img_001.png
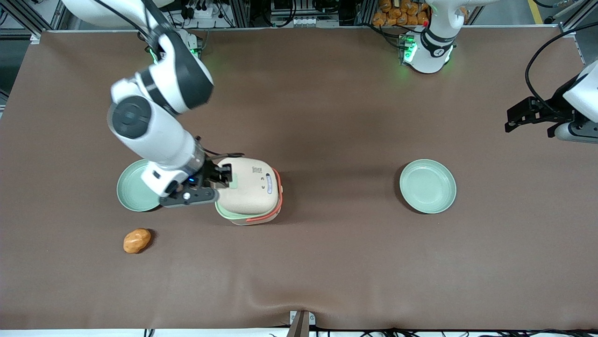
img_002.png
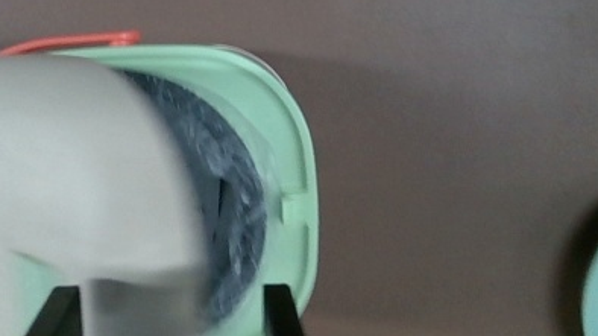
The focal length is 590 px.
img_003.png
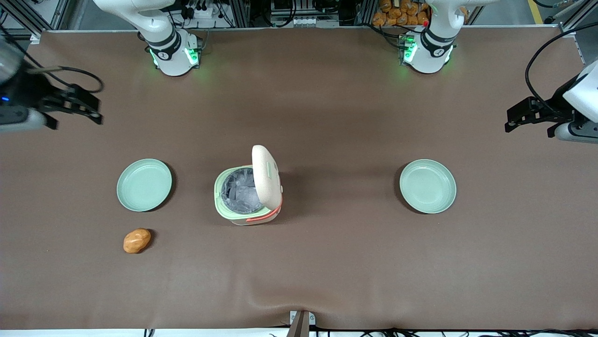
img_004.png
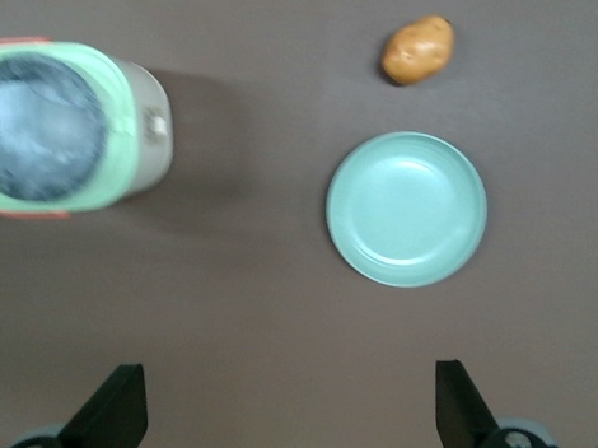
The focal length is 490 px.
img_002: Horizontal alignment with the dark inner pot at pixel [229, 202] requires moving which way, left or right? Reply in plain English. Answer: Pretty sure it's right.
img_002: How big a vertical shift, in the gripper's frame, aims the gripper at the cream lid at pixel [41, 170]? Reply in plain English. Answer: It's 3.0 cm up.
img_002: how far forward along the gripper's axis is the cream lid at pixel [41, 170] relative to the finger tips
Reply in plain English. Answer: About 1.4 cm along the axis.
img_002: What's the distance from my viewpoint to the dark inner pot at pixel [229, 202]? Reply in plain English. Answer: Approximately 26.4 cm.
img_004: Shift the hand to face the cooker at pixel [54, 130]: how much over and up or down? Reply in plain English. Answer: It needs 24.6 cm to the left and 6.8 cm up.
